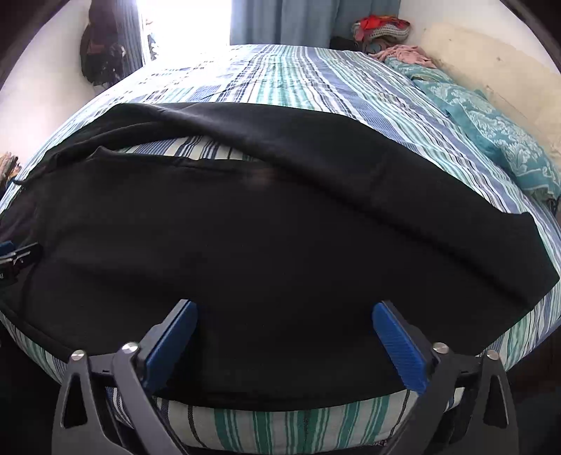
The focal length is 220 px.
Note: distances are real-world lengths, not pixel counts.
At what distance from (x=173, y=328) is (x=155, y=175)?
0.14 metres

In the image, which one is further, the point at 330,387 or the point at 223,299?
the point at 223,299

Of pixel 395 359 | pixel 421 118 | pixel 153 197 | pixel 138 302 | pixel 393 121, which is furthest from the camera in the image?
pixel 421 118

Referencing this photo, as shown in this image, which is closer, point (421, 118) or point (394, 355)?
point (394, 355)

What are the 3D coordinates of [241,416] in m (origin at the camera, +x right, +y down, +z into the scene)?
(-0.021, 0.087, 0.078)

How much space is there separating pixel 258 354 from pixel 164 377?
4.6cm

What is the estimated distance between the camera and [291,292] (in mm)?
112

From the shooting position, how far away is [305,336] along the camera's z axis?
0.325 ft

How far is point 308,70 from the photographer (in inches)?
20.96

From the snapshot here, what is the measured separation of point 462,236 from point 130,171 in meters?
0.31

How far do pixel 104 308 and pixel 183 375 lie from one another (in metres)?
0.07

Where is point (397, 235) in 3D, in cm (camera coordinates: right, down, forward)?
(8.2, -0.4, 13.9)

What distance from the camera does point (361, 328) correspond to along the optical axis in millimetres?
102

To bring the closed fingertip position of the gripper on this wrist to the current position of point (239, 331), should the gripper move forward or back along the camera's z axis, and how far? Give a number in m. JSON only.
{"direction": "back", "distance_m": 0.031}

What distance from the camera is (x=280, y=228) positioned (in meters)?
0.14

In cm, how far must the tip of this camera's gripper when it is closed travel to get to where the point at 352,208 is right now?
8.0

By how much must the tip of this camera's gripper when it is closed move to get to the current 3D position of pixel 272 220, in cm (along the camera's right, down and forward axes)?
(-0.8, -5.0, 0.9)

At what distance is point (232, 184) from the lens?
15.5cm

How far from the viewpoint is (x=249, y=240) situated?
5.06 inches

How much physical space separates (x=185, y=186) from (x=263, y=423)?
16.5 cm

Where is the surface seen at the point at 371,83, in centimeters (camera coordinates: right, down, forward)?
(27.8, -49.9, 50.9)

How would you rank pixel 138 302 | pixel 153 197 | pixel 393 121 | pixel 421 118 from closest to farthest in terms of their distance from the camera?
pixel 138 302 → pixel 153 197 → pixel 393 121 → pixel 421 118

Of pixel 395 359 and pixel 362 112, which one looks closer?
pixel 395 359

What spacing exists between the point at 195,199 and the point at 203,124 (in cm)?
11.3

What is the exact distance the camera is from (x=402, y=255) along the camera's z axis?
0.425 feet

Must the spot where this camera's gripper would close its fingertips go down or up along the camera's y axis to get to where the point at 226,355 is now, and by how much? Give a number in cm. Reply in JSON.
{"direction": "down", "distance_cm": 1.8}

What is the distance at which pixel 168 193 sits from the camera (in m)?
0.15
